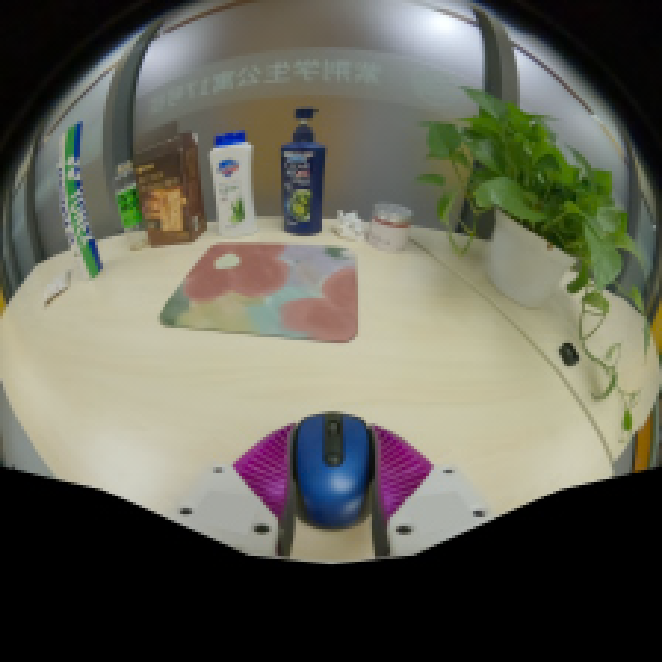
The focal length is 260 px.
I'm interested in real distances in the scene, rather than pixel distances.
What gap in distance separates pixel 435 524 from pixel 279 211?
2.188ft

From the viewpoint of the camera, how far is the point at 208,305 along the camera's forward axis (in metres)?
0.302

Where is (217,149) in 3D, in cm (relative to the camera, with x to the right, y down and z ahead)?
(-19.0, -30.1, 31.8)

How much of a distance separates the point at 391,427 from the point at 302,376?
9.5 cm

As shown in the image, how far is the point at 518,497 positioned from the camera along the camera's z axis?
15.0 cm

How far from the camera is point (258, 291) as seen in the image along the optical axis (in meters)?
0.326

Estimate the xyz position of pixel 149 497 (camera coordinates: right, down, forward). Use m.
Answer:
(-0.156, 0.143, 0.138)

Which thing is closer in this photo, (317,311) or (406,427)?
(406,427)

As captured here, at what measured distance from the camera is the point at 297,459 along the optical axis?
0.125m

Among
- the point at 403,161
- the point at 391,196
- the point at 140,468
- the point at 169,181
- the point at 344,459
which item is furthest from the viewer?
the point at 391,196

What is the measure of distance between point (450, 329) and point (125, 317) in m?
0.447

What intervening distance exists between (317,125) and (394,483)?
626 mm

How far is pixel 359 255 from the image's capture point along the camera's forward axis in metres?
0.409

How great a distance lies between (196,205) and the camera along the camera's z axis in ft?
1.349

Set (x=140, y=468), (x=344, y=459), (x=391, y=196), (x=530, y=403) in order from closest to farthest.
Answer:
(x=344, y=459) → (x=140, y=468) → (x=530, y=403) → (x=391, y=196)

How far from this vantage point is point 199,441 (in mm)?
187

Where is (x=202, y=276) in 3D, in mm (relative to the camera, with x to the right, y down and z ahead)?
(-193, -80, 347)

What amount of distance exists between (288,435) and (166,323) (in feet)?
0.782

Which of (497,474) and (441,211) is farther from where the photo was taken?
(441,211)

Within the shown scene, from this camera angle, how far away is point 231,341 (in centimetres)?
26.9

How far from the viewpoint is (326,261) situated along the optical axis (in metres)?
0.383

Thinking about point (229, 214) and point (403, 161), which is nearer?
point (229, 214)

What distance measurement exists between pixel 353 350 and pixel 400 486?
0.185m
